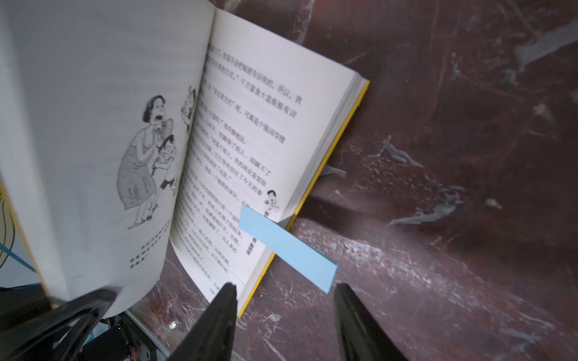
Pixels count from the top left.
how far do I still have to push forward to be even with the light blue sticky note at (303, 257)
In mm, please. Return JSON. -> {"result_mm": 28}
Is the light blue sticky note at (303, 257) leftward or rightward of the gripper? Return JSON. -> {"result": "right"}
